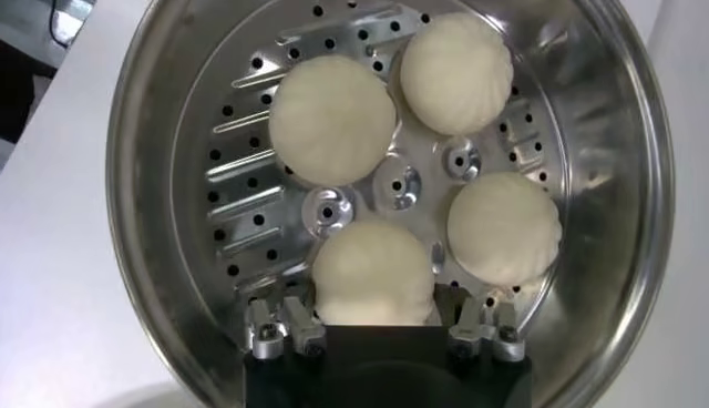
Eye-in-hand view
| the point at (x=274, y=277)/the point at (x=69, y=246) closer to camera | The point at (x=274, y=277) |
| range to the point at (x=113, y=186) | 14.4 cm |
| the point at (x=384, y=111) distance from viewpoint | 20.8 cm |
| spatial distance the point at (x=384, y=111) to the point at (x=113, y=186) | 13.8 cm |
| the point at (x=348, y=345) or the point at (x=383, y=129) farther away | The point at (x=383, y=129) |
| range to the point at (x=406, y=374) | 13.0 cm |
